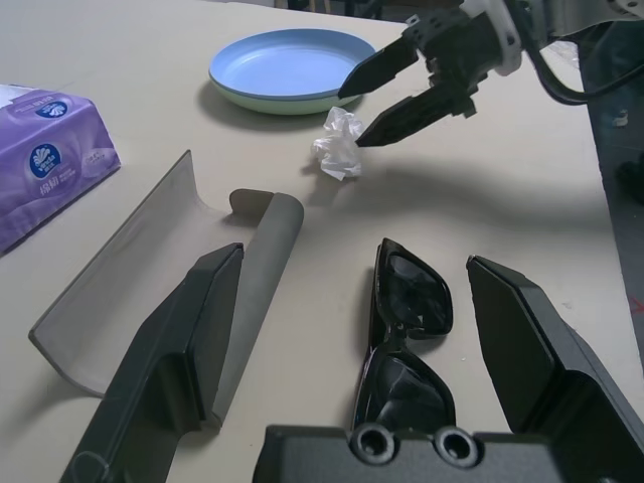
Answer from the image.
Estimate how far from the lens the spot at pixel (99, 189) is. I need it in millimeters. 341 mm.
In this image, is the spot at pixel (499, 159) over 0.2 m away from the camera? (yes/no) Yes.
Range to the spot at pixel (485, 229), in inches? 12.3 in.
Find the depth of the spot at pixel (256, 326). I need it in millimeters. 237 mm.
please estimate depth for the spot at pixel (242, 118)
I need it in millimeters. 432 mm.
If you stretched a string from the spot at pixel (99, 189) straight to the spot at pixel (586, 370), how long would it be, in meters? 0.367 m.
